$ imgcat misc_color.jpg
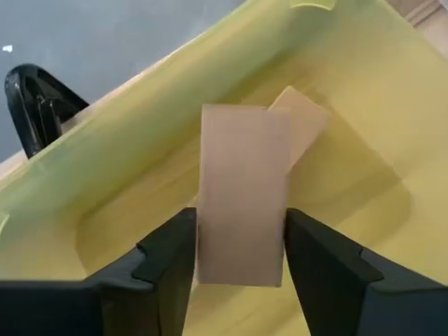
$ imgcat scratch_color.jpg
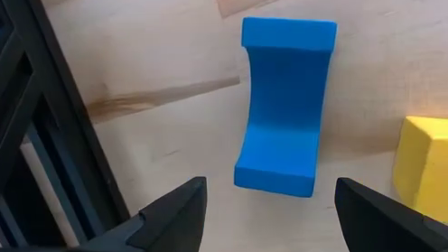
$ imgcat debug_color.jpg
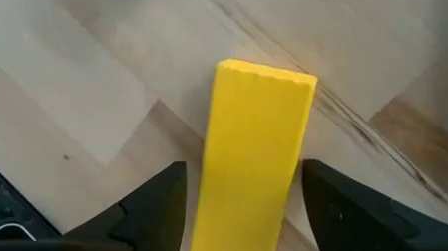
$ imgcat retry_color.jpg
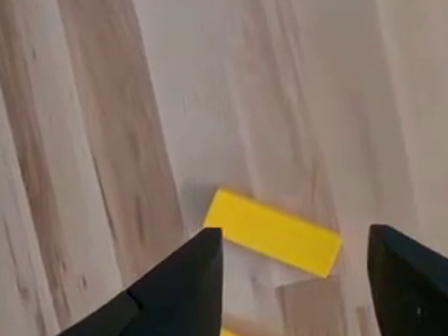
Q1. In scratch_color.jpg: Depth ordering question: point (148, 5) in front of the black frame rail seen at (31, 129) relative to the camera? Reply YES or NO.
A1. YES

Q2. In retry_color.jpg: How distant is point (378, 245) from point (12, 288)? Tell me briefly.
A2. Looks like 266 millimeters.

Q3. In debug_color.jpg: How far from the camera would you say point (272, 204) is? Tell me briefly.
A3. Somewhere near 100 millimeters.

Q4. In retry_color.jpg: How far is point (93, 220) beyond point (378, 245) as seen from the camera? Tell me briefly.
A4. About 201 millimeters.

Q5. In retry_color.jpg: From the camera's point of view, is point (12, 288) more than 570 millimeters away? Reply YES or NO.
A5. NO

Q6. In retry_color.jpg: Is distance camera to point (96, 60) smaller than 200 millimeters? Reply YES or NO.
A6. NO

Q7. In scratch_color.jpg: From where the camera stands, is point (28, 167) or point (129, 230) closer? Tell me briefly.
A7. point (129, 230)

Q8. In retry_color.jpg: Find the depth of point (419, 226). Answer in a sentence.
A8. It's 283 millimeters away.

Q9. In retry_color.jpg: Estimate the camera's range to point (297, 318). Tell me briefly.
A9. 293 millimeters, roughly.

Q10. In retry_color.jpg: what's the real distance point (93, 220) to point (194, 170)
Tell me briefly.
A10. About 67 millimeters.

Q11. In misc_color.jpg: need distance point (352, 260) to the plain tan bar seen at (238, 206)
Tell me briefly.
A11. About 42 millimeters.

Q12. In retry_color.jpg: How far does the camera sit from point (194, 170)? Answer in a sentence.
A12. Its depth is about 292 millimeters.

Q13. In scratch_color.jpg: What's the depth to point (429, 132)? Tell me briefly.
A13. 92 millimeters, roughly.

